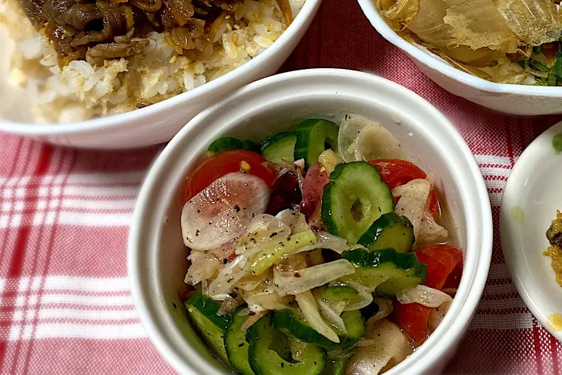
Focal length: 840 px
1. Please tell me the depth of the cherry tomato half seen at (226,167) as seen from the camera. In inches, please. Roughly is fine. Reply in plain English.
12 in from the camera.
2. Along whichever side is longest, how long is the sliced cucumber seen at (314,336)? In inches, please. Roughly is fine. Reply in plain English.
Maybe 1 in.
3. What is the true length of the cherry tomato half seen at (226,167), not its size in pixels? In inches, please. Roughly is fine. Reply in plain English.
It measures roughly 1 in.
